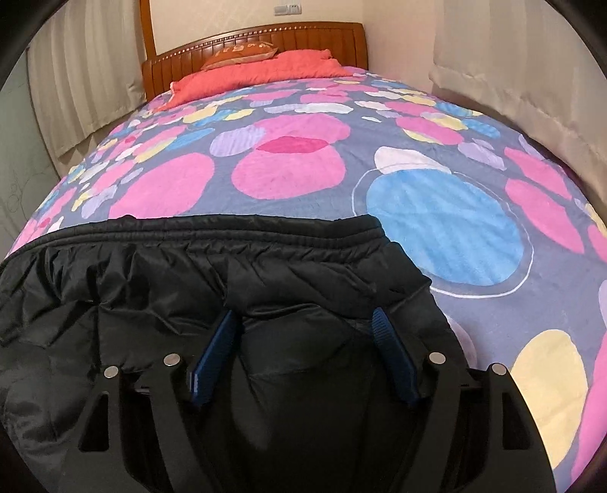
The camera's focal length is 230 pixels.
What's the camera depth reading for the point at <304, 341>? 4.2 inches.
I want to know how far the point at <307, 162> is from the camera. 8.7 inches.
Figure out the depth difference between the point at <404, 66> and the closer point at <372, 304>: 23.2 inches.
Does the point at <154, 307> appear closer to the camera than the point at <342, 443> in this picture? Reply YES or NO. NO.
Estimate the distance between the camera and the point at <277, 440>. 2.8 inches.
